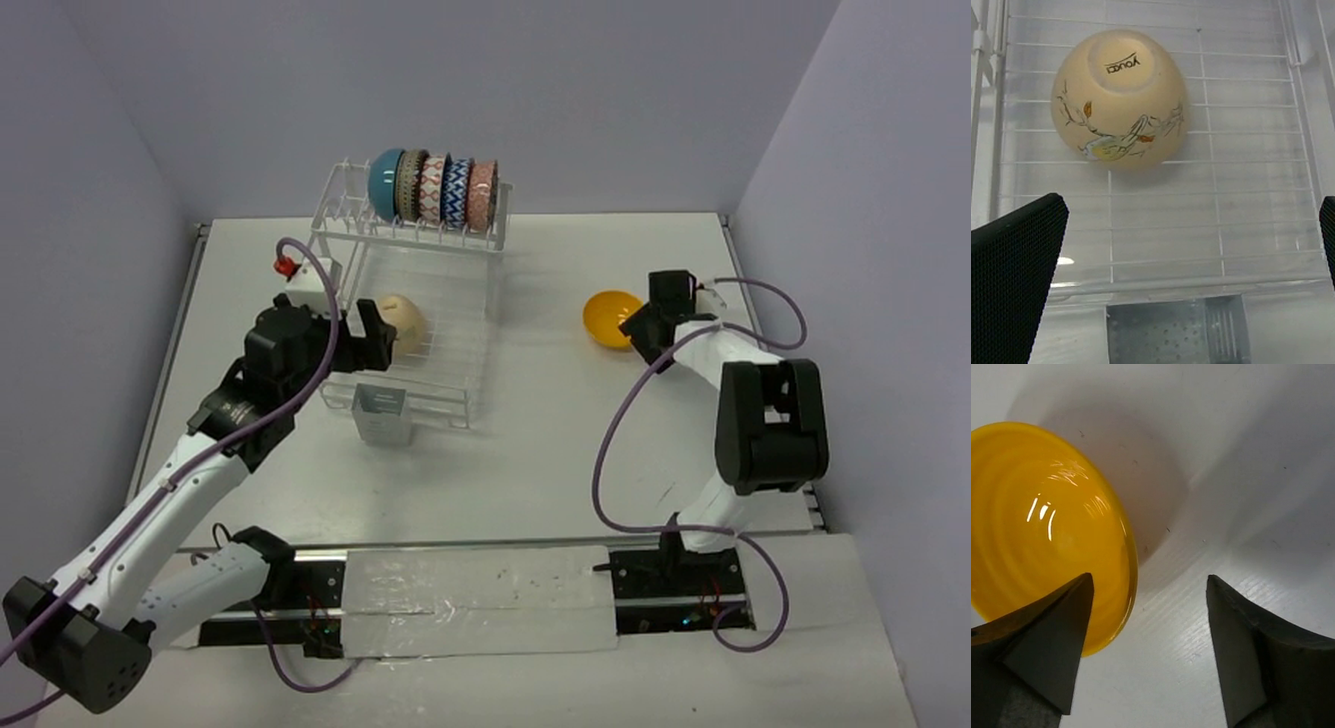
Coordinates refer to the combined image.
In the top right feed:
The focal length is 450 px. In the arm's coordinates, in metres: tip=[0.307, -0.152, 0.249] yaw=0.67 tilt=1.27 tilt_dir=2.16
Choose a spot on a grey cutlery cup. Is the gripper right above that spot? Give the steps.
Grey cutlery cup: at (1178, 345)
Where the gripper would land: (1135, 277)
Gap right in the picture ≈ 0.038 m
Gap up in the picture ≈ -0.052 m
Picture right, in the arm's axes = (cos(yaw), sin(yaw)) = (cos(0.67), sin(0.67)) = (0.784, 0.621)
Picture up, in the arm's axes = (-sin(yaw), cos(yaw)) = (-0.621, 0.784)
Move = gap right × picture right + gap up × picture up = 0.038 × (0.784, 0.621) + (-0.052) × (-0.621, 0.784) = (0.062, -0.017) m
Target = tip + move = (0.307, -0.152) + (0.062, -0.017) = (0.369, -0.169) m
Length of the move = √(0.062² + (-0.017)²) = 0.064 m
Lined up (within 0.02 m)? 0.064 ≥ 0.02, so no
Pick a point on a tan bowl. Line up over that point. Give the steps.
Tan bowl: at (1119, 98)
Where the gripper would land: (1135, 277)
Gap right in the picture ≈ -0.027 m
Gap up in the picture ≈ 0.109 m
Picture right, in the arm's axes = (cos(yaw), sin(yaw)) = (cos(0.67), sin(0.67)) = (0.784, 0.621)
Picture up, in the arm's axes = (-sin(yaw), cos(yaw)) = (-0.621, 0.784)
Move = gap right × picture right + gap up × picture up = -0.027 × (0.784, 0.621) + 0.109 × (-0.621, 0.784) = (-0.089, 0.069) m
Target = tip + move = (0.307, -0.152) + (-0.089, 0.069) = (0.218, -0.083) m
Length of the move = √((-0.089)² + 0.069²) = 0.113 m
Lined up before moving (within 0.02 m)? 0.113 ≥ 0.02, so no
